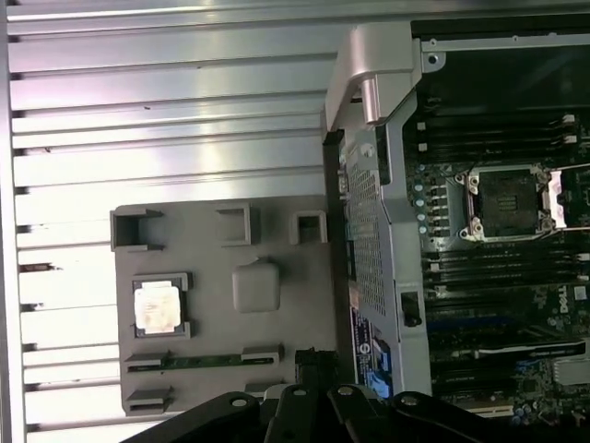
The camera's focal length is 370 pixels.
Operator: How far off is the tray at (207, 317) from whoever took this picture?
Robot: Around 14.3 inches.
Operator: I need to know: is the open motherboard socket at (510, 201) over 6.4 inches from the camera? True or false?
Robot: True.
Operator: the depth at the cpu at (158, 305)?
Robot: Around 13.7 inches.
Operator: What's the straight distance from the cpu at (158, 305) over to the open motherboard socket at (510, 201)?
Robot: Around 14.2 inches.
Operator: Give me the range from the camera to the point at (297, 414).
Robot: Around 3.9 inches.
Operator: Quick one: depth of the point at (513, 248)?
Robot: Around 14.2 inches.
